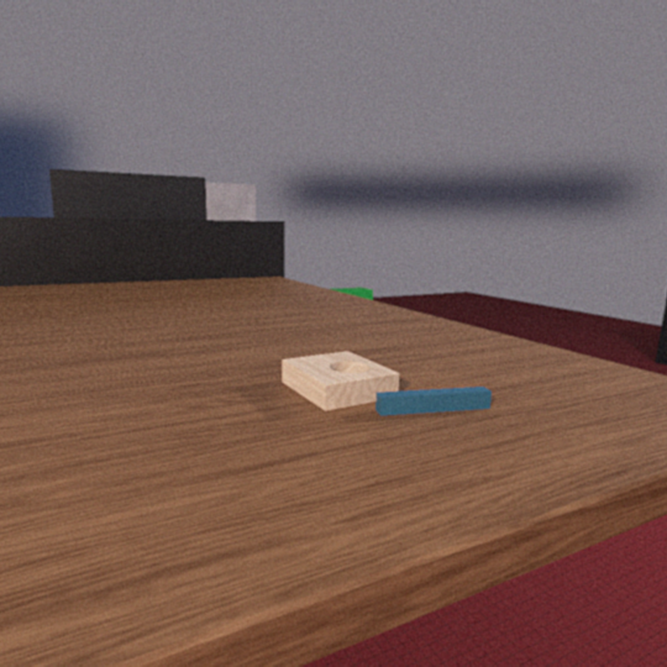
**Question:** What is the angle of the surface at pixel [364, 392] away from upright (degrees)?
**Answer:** Approximately 0°.

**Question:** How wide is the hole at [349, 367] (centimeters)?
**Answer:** Approximately 3.4 cm.

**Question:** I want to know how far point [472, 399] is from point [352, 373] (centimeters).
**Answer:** Approximately 9.3 cm.

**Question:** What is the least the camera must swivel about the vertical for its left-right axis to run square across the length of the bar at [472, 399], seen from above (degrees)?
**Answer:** Approximately 76°.

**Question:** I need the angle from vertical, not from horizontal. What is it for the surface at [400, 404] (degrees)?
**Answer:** Approximately 0°.

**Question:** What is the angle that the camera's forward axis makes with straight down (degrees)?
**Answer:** Approximately 77°.

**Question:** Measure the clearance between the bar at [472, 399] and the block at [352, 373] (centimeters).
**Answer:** Approximately 1.5 cm.

